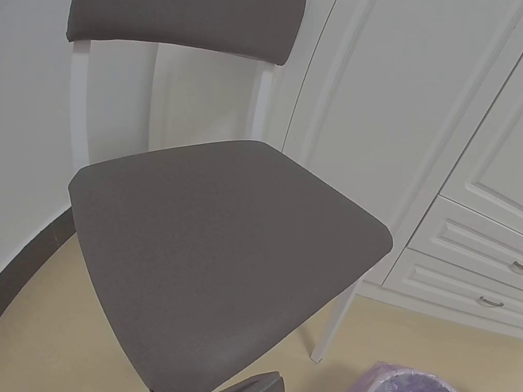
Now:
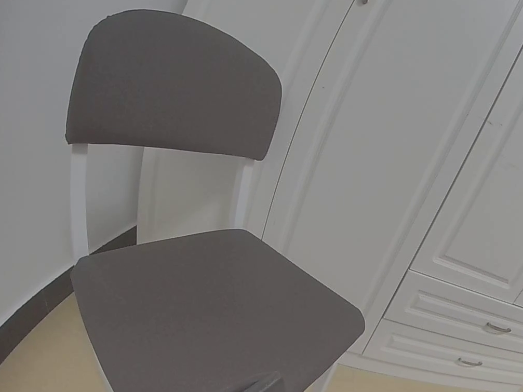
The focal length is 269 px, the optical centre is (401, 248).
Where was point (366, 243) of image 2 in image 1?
[394, 162]
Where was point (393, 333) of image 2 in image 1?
[416, 264]
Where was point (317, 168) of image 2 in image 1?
[344, 76]
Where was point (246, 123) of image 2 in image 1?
[268, 20]
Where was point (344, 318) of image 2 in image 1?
[370, 232]
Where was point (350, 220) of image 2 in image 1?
[378, 135]
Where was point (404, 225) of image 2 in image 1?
[437, 144]
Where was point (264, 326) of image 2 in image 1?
[280, 233]
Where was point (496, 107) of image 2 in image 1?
out of view
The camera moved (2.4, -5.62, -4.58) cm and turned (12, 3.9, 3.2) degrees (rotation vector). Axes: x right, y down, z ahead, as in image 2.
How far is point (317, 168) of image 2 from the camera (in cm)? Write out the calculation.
Match in image 1: (344, 76)
Lens distortion: too large to triangulate
Depth ≈ 60.8 cm
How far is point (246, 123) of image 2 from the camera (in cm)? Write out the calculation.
Match in image 1: (268, 20)
Lens distortion: too large to triangulate
Depth ≈ 43.9 cm
